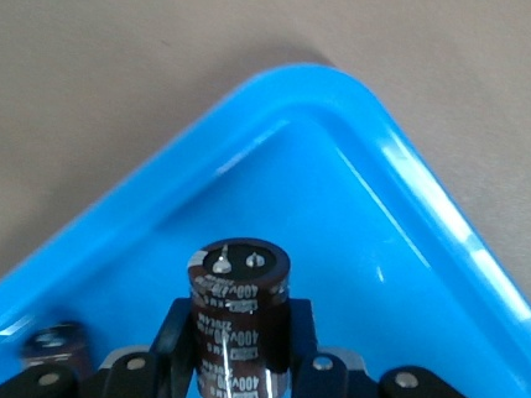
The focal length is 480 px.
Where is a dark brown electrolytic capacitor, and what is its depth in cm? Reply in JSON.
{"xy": [237, 324], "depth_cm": 12.8}
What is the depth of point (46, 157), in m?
0.22
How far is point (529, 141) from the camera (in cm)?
20.7
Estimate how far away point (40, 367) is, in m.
0.11
